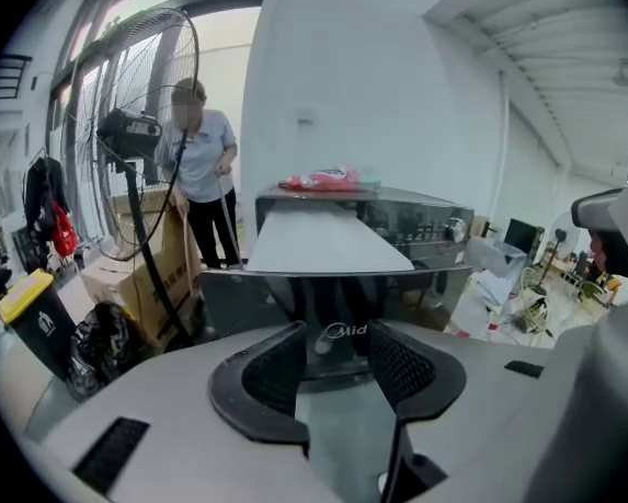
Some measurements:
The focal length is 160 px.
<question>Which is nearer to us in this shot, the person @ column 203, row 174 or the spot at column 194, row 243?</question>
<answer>The person @ column 203, row 174.</answer>
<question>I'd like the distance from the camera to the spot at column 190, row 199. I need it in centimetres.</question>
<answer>Approximately 92.8 centimetres.</answer>
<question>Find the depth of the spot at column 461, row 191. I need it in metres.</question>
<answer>Approximately 1.110 metres.</answer>
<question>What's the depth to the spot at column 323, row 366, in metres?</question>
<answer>Approximately 0.116 metres.</answer>
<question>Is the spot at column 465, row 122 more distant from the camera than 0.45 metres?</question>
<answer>Yes.</answer>
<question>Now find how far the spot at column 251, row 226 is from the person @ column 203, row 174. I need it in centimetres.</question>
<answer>Approximately 43.3 centimetres.</answer>
